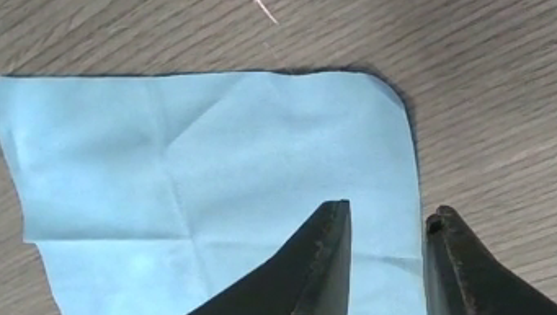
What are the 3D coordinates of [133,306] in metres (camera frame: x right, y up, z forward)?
(-0.047, -0.050, 0.250)

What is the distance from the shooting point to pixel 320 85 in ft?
0.599

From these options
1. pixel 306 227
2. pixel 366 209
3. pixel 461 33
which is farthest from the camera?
pixel 366 209

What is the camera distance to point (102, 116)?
217mm

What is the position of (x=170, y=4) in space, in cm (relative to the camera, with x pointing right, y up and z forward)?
(-2.7, 4.0, 19.0)

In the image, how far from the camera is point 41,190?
0.241 meters

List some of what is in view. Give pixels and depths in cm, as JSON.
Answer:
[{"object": "light blue cloth", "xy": [187, 173], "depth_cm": 21.3}]

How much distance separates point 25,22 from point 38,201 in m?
0.062

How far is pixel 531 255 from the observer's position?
18.1 cm

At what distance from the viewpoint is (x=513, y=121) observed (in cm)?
16.6

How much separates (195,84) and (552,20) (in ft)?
0.316

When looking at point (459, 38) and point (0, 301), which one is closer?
point (459, 38)

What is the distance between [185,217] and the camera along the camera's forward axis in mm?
222

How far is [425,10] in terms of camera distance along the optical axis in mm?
162

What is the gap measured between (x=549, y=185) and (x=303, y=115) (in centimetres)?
6.6

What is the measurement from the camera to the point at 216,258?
0.225m

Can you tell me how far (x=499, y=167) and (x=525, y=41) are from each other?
0.034 meters
